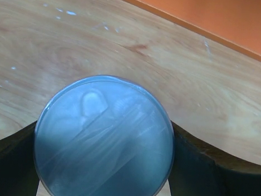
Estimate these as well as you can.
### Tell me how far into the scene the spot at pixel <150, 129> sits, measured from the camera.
roughly 4.3 inches

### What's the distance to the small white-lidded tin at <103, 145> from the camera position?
roughly 4.1 inches

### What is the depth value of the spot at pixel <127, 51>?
roughly 8.5 inches

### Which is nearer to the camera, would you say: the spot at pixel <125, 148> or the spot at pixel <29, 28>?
the spot at pixel <125, 148>

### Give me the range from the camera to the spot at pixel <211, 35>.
roughly 8.5 inches

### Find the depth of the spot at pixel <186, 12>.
roughly 8.3 inches

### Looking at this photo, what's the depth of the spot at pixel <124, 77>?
roughly 8.5 inches

